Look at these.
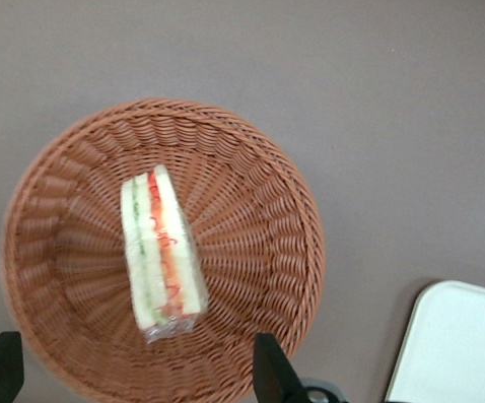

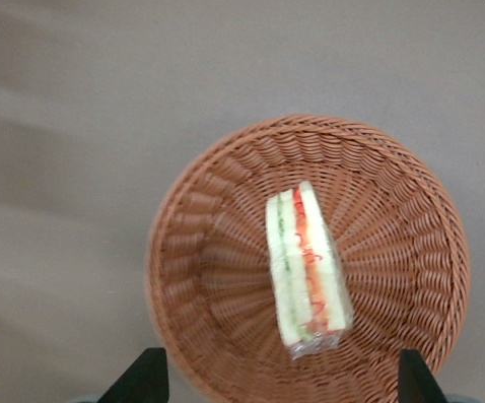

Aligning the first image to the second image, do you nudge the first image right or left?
right
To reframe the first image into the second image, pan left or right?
left
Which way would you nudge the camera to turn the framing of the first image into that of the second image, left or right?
left
